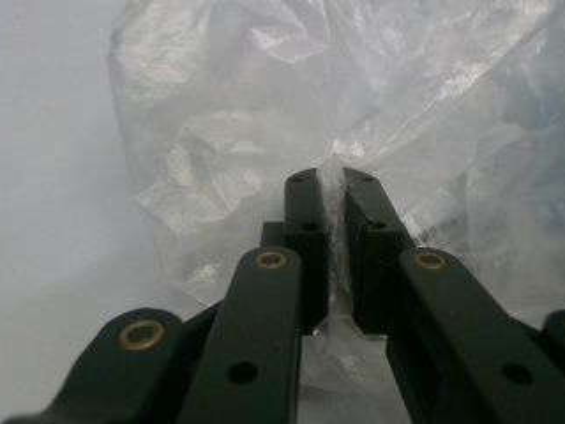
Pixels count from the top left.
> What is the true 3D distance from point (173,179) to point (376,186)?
2.2 inches
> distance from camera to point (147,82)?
4.6 inches
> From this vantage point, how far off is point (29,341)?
4.1 inches
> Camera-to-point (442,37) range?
5.2 inches
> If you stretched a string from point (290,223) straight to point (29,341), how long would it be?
3.1 inches
